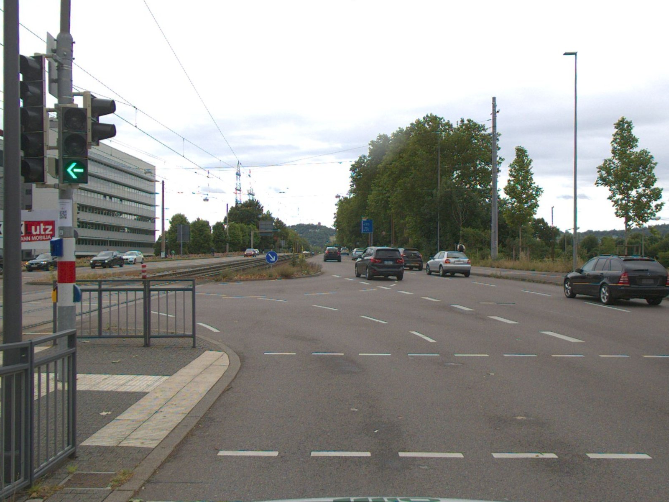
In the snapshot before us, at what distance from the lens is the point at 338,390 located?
7.82 metres

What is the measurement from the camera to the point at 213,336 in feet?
39.4

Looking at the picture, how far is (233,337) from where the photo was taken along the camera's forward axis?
12.0 m

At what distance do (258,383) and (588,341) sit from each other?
21.4 feet

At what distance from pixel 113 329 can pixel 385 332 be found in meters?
4.95

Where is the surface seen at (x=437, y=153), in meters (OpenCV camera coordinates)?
(10.14, -9.11, 66.06)

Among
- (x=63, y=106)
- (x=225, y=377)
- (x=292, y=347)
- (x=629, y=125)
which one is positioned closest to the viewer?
(x=63, y=106)

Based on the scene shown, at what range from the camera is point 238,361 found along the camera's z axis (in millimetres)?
9540

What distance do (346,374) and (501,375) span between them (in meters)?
1.99

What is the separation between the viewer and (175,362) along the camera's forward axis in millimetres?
9321

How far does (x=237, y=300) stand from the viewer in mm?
20134

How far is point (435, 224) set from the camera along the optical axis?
221 ft

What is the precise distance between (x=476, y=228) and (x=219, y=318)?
44227mm

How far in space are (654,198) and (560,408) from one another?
1251 inches

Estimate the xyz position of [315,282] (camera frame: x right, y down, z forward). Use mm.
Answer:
(-852, 1355, 30364)

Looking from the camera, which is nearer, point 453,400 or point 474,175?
point 453,400

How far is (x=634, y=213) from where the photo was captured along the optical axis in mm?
34950

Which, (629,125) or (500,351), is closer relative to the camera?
(500,351)

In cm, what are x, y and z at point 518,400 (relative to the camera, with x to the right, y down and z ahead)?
(196, 152, 715)

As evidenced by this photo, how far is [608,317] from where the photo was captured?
639 inches

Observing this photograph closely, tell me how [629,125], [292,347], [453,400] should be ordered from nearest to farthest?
[453,400], [292,347], [629,125]

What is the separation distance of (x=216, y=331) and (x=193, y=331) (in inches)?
17.6

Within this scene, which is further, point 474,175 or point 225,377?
point 474,175
